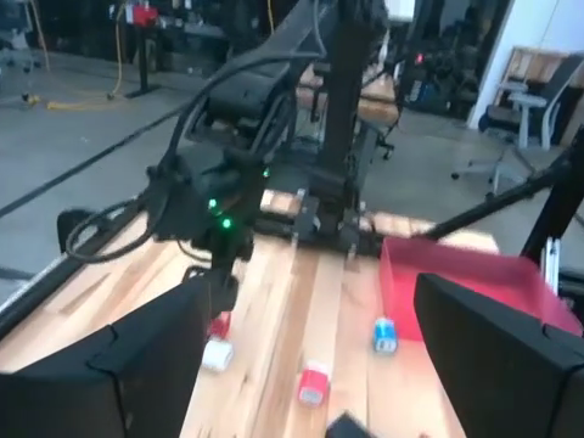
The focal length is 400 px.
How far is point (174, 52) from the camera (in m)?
4.982
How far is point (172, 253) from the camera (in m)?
0.684
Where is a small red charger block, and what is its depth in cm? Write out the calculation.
Position in the image: (313, 383)
Opposite edges: (300, 380), (328, 387)
Span in the image = √((328 − 300)² + (387 − 380)²) = 29 px
Actual span ≈ 3.3 cm
Distance from the camera = focal length × actual span / span in the image = 400 × 3.3 / 29 = 45.5 cm
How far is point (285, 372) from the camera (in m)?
0.495
